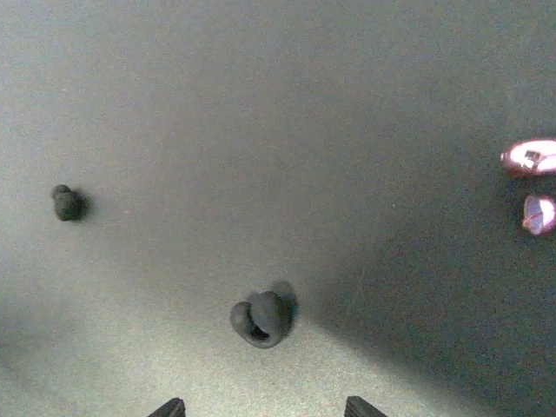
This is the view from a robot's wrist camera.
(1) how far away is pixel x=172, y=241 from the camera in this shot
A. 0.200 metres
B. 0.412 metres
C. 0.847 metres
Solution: A. 0.200 metres
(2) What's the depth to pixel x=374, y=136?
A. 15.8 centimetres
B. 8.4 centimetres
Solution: A. 15.8 centimetres
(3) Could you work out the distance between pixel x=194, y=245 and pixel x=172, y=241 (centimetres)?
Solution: 1.6 centimetres
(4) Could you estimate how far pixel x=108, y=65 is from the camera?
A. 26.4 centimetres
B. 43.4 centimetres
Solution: A. 26.4 centimetres
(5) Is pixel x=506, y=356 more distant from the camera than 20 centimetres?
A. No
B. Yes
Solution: A. No
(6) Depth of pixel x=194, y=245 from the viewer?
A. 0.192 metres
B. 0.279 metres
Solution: A. 0.192 metres
